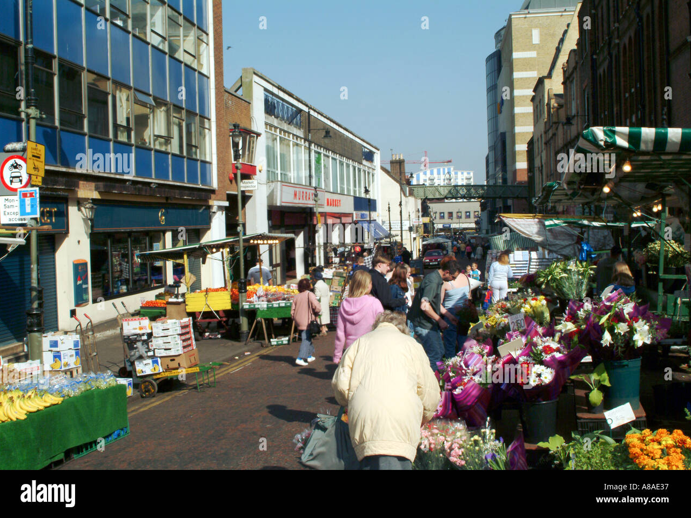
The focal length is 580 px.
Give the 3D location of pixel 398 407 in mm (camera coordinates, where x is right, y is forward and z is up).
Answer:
(360, 3895, -997)

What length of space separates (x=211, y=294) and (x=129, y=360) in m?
5.74

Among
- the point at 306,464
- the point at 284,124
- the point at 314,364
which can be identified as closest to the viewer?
the point at 306,464

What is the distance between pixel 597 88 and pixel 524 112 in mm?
49070

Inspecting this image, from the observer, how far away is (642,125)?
20170mm

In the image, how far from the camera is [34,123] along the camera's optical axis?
10086 mm

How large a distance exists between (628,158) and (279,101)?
85.0 ft

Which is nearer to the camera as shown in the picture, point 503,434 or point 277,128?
point 503,434

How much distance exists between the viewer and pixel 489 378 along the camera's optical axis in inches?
202

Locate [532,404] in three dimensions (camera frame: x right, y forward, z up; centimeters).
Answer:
(159, 492, -124)

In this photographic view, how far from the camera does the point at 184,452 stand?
21.7 feet

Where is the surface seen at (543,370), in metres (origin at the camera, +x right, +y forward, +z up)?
(1.68, 4.89, -0.94)

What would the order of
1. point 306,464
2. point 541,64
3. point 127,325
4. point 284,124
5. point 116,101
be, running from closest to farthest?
point 306,464 < point 127,325 < point 116,101 < point 284,124 < point 541,64

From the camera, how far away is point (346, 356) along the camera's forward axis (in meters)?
4.23

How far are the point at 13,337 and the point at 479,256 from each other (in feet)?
120

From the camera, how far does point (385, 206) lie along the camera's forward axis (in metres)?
64.5

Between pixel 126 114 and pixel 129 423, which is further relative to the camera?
pixel 126 114

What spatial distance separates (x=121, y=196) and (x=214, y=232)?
718cm

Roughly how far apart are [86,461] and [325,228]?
34146mm

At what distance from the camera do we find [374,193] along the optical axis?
5716 centimetres

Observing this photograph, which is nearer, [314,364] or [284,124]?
[314,364]

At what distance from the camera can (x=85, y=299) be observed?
15444 mm

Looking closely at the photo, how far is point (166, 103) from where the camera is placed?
778 inches
